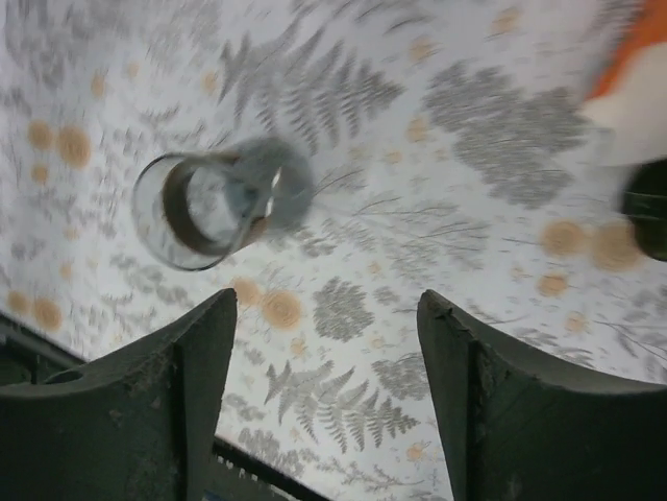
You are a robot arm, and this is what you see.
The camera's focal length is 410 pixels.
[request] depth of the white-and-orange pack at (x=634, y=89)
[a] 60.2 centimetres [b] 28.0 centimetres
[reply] b
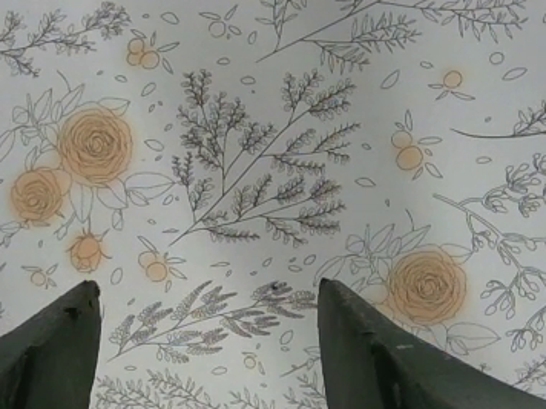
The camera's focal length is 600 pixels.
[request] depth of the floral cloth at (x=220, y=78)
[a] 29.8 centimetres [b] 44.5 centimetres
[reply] a
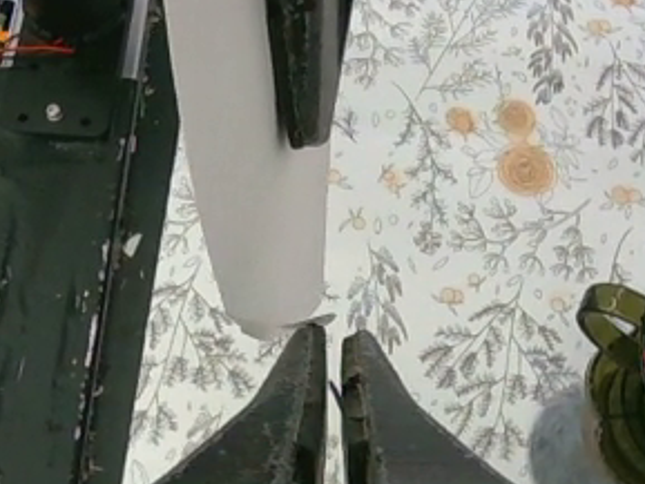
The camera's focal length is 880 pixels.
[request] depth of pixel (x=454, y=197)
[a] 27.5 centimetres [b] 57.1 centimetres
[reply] b
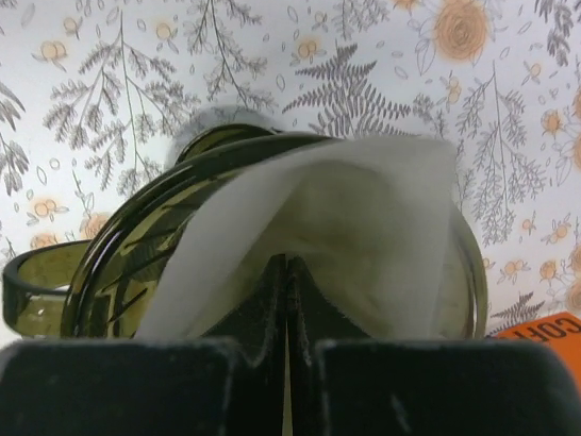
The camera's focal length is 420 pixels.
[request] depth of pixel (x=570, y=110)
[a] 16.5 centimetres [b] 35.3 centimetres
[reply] b
